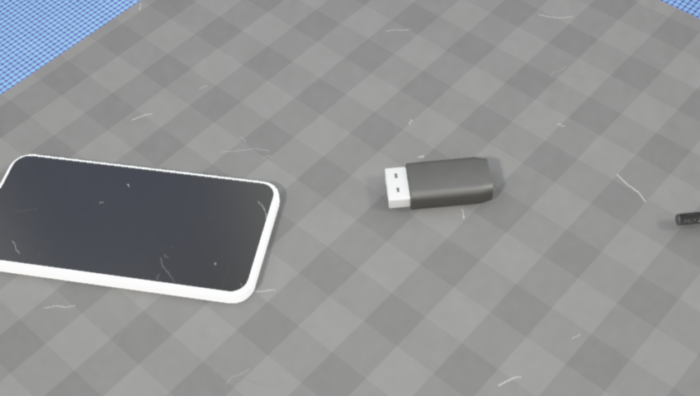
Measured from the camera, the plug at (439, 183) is 48.5 centimeters away.
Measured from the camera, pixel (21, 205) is 49.6 centimeters away.
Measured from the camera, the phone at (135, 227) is 48.3 centimeters away.
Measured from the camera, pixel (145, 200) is 49.4 centimeters away.
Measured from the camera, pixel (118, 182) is 50.2 centimeters away.
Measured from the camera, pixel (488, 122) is 52.7 centimeters away.
